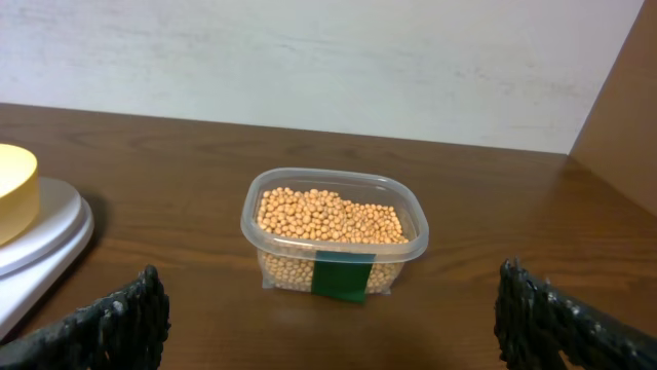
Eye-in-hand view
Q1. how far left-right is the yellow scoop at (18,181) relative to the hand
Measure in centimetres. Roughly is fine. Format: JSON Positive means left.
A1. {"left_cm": 24}

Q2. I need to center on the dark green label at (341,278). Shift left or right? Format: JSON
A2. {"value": "right"}

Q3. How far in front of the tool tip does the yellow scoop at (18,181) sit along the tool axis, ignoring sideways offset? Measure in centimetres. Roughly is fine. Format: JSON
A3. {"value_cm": 16}

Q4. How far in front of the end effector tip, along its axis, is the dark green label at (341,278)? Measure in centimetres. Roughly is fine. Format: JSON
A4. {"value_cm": 15}

